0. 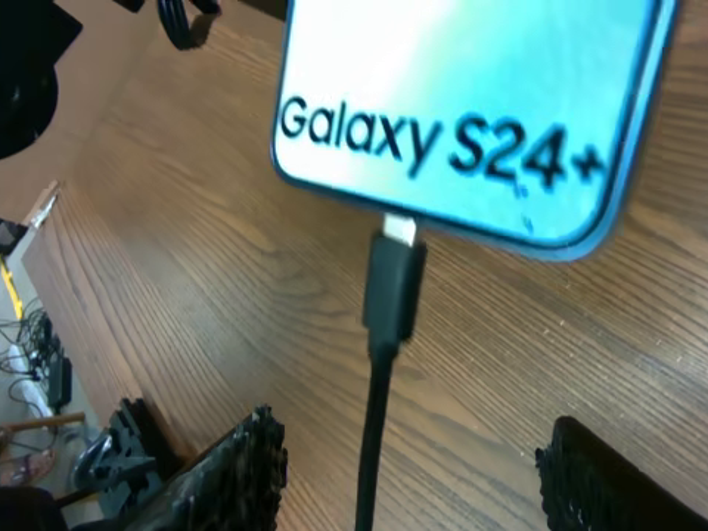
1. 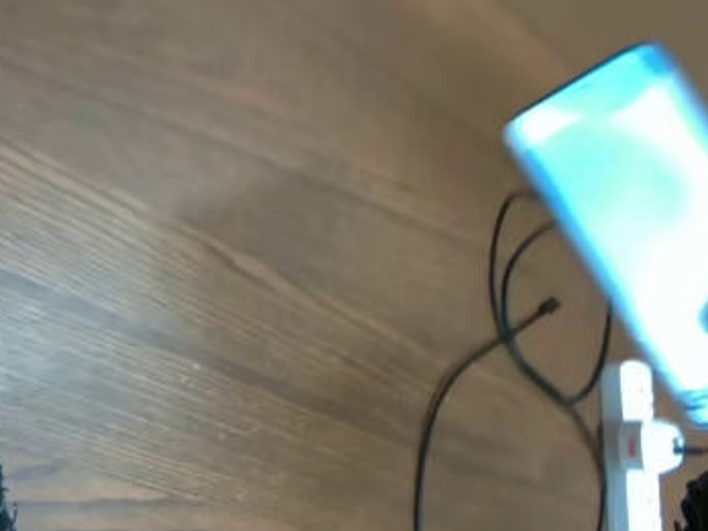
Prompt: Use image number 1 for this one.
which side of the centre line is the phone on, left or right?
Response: right

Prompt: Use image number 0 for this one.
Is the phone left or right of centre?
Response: right

